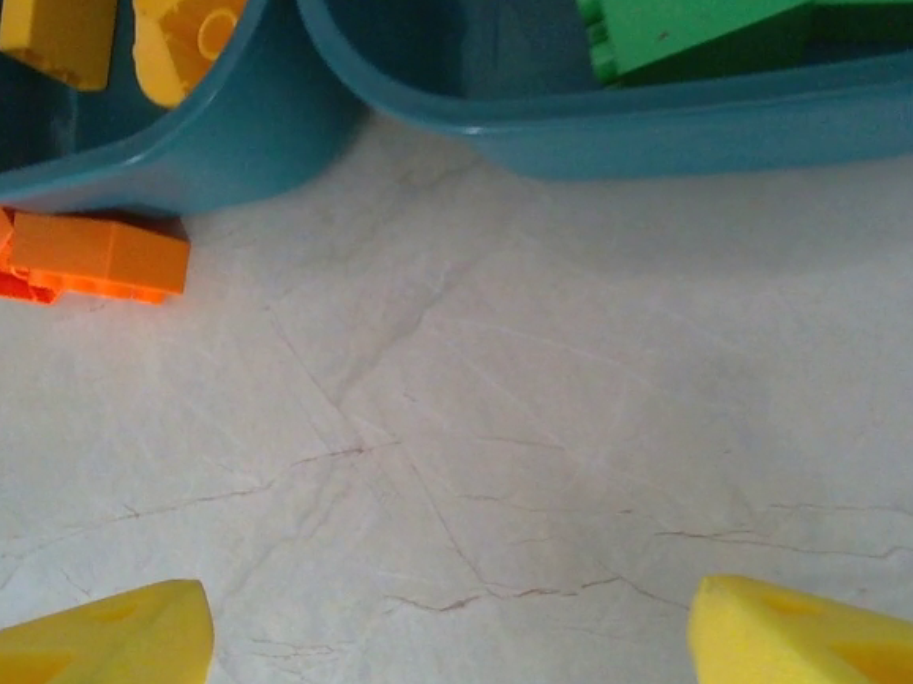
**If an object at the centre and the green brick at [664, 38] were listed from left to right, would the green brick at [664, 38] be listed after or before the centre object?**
after

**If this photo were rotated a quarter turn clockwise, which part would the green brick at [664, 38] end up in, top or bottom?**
bottom

